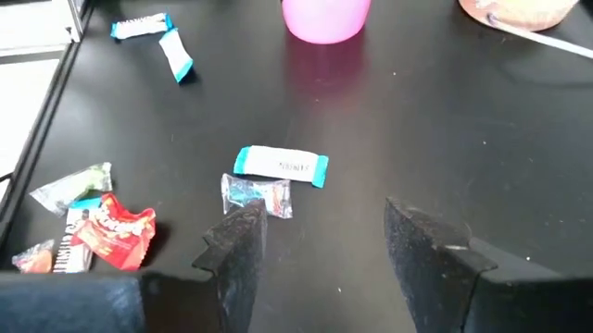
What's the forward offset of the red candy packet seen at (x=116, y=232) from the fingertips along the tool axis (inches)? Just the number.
5.4
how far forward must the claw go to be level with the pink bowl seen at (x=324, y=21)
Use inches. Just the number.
12.0
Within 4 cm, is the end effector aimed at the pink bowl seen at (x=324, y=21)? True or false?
False.
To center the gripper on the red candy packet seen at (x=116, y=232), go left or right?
left
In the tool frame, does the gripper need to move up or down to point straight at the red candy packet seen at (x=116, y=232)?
down
